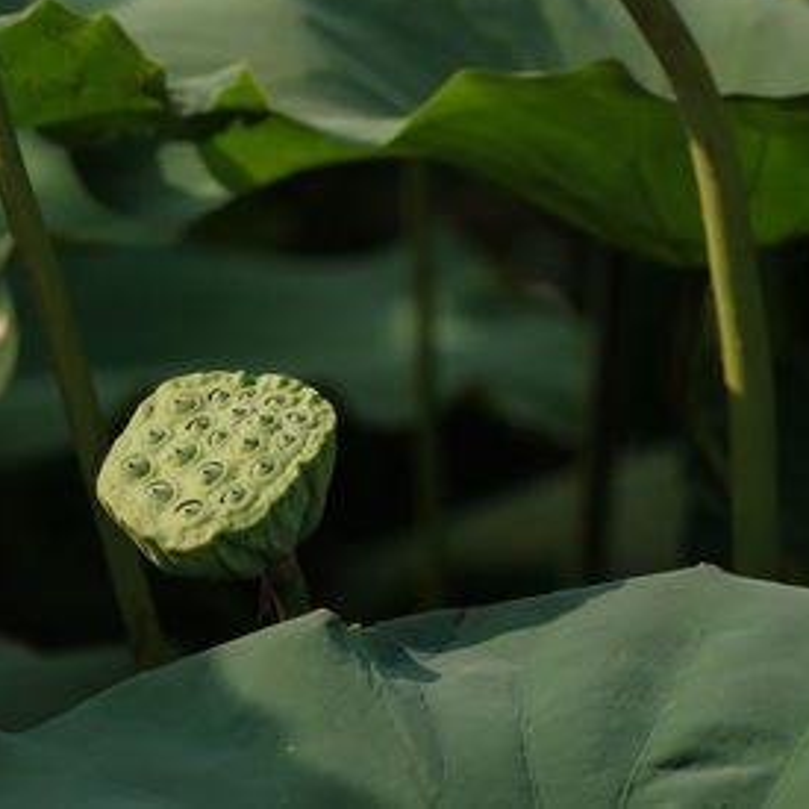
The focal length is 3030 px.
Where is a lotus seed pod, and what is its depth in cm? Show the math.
Location: (222, 472)
Edge pixels: (116, 519), (333, 422)
Span in pixels = sqrt((333 - 116)^2 + (519 - 422)^2) = 238 px
Real span: about 8.4 cm
Depth = focal length * real span / span in pixels = 3030 * 8.4 / 238 = 106.9 cm
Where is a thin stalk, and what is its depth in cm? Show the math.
Location: (428, 380)
Edge pixels: (416, 163), (433, 604)
Span in pixels = sqrt((433 - 416)^2 + (604 - 163)^2) = 441 px
Real span: about 25.2 cm
Depth = focal length * real span / span in pixels = 3030 * 25.2 / 441 = 173.1 cm
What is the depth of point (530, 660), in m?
1.098
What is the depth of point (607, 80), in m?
1.257
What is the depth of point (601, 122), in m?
1.284
